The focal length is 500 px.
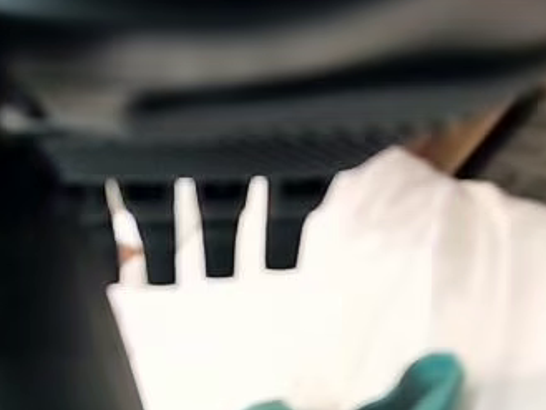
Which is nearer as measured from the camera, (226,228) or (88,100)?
(88,100)

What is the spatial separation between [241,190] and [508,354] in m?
0.275

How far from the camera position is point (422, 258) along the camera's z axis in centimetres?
50.6

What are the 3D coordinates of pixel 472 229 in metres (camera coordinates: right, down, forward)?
(0.181, 0.025, 0.484)

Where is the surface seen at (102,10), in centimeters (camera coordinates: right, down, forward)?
(-1.7, -1.9, 5.2)

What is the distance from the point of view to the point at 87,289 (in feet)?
0.253

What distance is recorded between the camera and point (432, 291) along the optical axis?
448 mm

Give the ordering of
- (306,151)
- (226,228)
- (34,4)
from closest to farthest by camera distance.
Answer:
1. (34,4)
2. (306,151)
3. (226,228)

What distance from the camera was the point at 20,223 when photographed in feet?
0.220

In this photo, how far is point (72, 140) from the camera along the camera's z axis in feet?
0.218

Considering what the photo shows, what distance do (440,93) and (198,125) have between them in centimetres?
2.9

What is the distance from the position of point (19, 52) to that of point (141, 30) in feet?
0.046

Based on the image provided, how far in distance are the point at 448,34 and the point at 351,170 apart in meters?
0.032

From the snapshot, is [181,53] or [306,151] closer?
[181,53]

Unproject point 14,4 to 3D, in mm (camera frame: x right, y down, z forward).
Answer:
(-26, -20, 51)

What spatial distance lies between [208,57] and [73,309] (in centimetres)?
4.3

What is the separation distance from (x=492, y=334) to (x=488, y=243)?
0.399ft

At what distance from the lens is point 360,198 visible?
30.74 inches

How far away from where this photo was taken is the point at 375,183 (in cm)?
78.2

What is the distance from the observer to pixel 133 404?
0.086 meters

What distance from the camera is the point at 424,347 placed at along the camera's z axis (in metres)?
0.398

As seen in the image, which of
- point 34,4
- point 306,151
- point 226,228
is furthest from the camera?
point 226,228

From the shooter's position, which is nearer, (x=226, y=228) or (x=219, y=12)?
(x=219, y=12)
